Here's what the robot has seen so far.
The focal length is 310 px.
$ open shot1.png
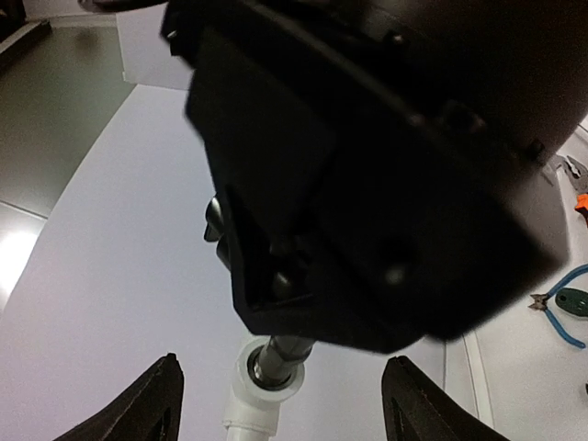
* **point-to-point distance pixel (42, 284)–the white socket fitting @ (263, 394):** 61 centimeters
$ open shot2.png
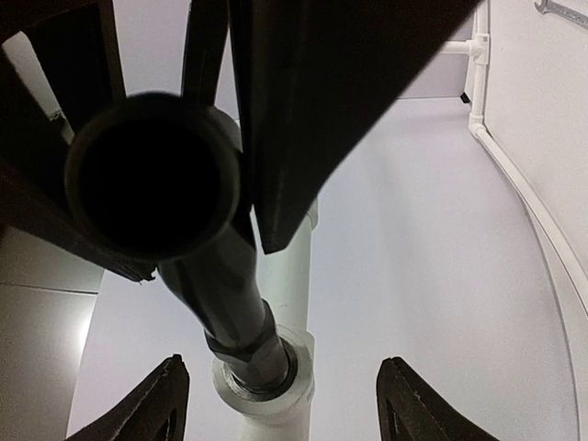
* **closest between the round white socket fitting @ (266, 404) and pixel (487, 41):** the round white socket fitting @ (266, 404)
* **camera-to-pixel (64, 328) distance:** 61 centimeters
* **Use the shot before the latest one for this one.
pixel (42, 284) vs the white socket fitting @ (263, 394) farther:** pixel (42, 284)
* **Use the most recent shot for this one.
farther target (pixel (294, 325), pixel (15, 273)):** pixel (15, 273)
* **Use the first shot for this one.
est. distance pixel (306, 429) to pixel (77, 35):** 182 centimeters
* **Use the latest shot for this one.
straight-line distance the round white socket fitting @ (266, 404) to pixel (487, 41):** 71 centimeters
